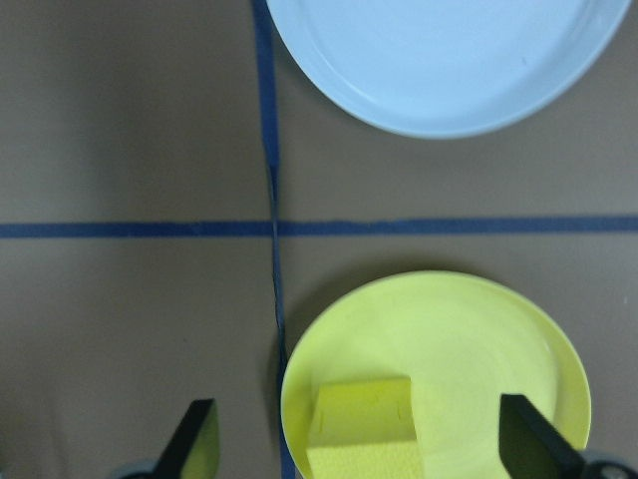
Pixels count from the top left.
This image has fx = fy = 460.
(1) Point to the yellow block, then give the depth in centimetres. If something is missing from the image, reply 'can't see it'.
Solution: (365, 423), 27.7 centimeters
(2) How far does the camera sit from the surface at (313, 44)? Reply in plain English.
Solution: The camera is separated from the surface at (313, 44) by 26.0 centimeters.
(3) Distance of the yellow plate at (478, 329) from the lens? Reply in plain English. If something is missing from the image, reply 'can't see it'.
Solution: Measured from the camera, the yellow plate at (478, 329) is 29.5 centimeters away.
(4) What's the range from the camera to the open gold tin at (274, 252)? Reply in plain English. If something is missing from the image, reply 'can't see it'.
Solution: can't see it
